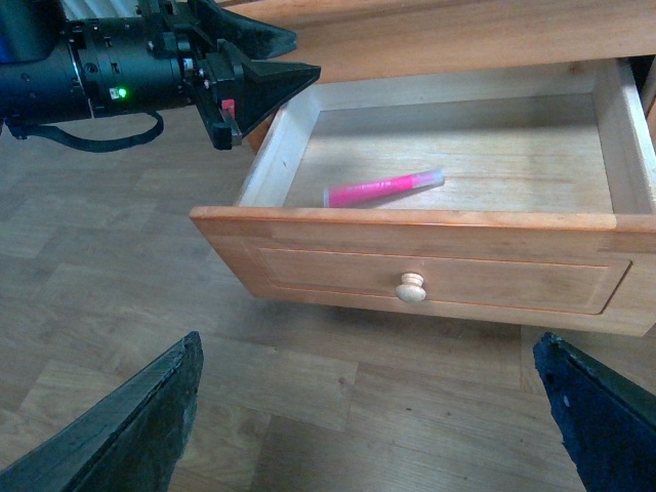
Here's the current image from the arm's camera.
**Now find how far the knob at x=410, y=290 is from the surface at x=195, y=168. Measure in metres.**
0.894 m

